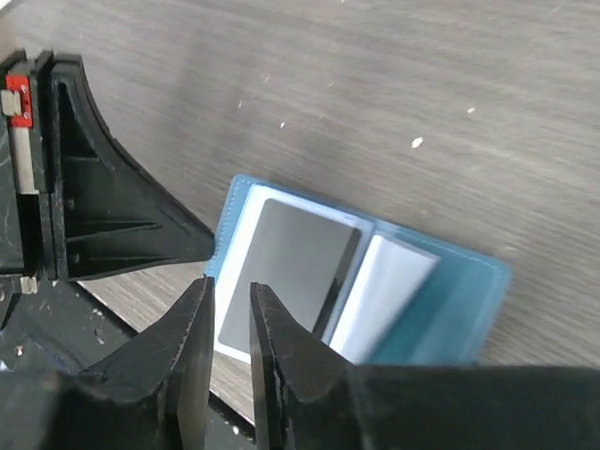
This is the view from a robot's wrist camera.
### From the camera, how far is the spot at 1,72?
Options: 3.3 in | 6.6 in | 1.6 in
6.6 in

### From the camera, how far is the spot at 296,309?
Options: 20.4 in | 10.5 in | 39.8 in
10.5 in

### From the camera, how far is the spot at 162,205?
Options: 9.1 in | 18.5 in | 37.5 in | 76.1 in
9.1 in

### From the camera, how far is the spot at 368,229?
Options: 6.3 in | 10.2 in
10.2 in

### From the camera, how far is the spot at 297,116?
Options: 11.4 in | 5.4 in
11.4 in

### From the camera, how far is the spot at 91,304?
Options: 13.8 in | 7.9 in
13.8 in

